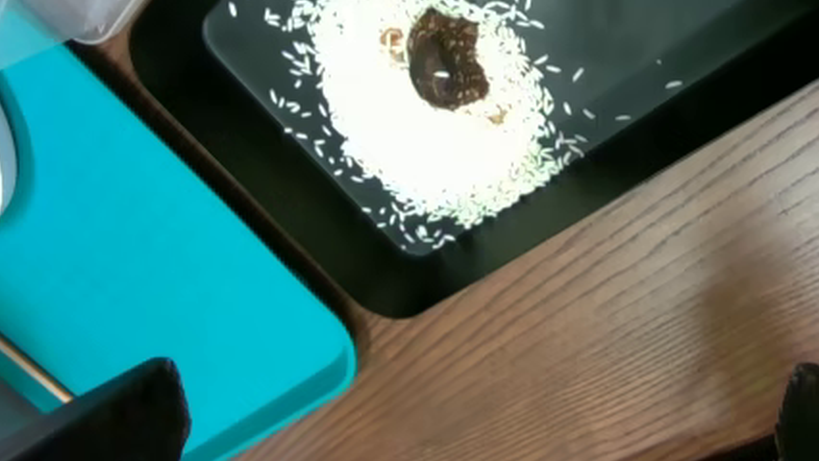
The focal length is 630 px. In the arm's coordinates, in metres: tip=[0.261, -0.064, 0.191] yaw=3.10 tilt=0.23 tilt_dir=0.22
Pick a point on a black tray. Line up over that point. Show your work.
Black tray: at (746, 43)
Going straight down, the gripper lands at: (586, 38)
Gap right in the image ≈ 0.064 m
Gap up in the image ≈ 0.003 m
Image right, in the arm's axes = (cos(yaw), sin(yaw)) = (cos(3.10), sin(3.10)) = (-0.999, 0.042)
Image up, in the arm's axes = (-sin(yaw), cos(yaw)) = (-0.042, -0.999)
Move = gap right × image right + gap up × image up = 0.064 × (-0.999, 0.042) + 0.003 × (-0.042, -0.999) = (-0.064, 0.000) m
Target = tip + move = (0.261, -0.064) + (-0.064, 0.000) = (0.197, -0.064) m
Distance to move = √((-0.064)² + 0.000²) = 0.064 m
Lined up to begin with (within 0.02 m)? 0.064 ≥ 0.02, so no
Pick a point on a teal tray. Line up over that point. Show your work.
Teal tray: at (120, 275)
Going straight down, the gripper lands at: (586, 38)
Gap right in the image ≈ -0.291 m
Gap up in the image ≈ -0.182 m
Image right, in the arm's axes = (cos(yaw), sin(yaw)) = (cos(3.10), sin(3.10)) = (-0.999, 0.042)
Image up, in the arm's axes = (-sin(yaw), cos(yaw)) = (-0.042, -0.999)
Move = gap right × image right + gap up × image up = -0.291 × (-0.999, 0.042) + (-0.182) × (-0.042, -0.999) = (0.298, 0.170) m
Target = tip + move = (0.261, -0.064) + (0.298, 0.170) = (0.559, 0.106) m
Distance to move = √(0.298² + 0.170²) = 0.343 m
Lined up to begin with (within 0.02 m)? 0.343 ≥ 0.02, so no
